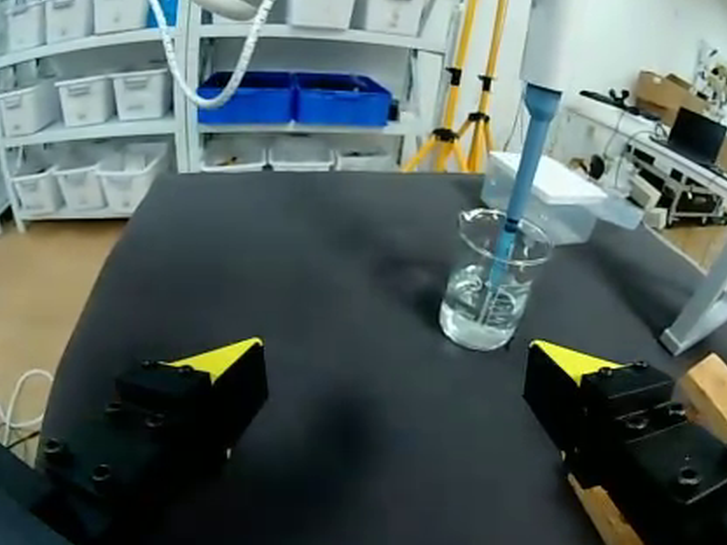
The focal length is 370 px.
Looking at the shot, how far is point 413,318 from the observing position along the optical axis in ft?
0.902

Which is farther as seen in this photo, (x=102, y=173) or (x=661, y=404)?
(x=102, y=173)

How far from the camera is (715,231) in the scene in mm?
2379

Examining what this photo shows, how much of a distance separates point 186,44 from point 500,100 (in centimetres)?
191.0

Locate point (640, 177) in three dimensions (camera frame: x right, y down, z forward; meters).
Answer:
(2.292, -0.714, 2.355)

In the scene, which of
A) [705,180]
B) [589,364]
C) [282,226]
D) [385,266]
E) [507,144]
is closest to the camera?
[589,364]

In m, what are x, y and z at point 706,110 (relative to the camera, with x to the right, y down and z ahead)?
(3.915, -1.679, 2.512)

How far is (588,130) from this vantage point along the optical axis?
227.5 cm

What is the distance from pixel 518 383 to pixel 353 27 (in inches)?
64.23

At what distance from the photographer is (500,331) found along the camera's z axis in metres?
0.242

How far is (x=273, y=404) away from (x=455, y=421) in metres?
0.106

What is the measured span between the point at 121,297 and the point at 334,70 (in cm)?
199.6

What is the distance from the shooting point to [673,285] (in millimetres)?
322

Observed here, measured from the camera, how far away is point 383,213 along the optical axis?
1.335 feet

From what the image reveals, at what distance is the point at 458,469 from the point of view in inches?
6.99

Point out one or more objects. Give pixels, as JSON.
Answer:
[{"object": "beaker", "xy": [491, 282]}]

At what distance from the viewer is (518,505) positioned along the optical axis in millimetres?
156

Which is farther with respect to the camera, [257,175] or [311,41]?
[311,41]
